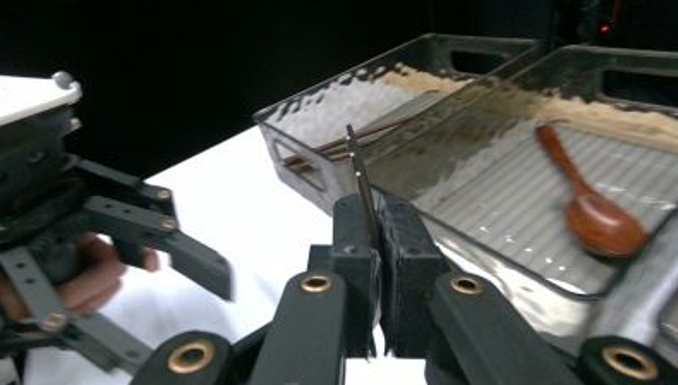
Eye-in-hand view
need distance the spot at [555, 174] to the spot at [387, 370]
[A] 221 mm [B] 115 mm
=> [A]
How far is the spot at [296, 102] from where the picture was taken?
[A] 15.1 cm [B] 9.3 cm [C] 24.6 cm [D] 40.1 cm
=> [D]
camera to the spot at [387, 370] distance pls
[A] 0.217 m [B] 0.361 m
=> [A]
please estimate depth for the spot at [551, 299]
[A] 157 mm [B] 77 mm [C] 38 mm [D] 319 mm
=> [A]
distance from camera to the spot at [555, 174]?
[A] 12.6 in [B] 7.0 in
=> [A]
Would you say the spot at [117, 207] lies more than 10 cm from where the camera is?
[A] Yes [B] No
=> [A]
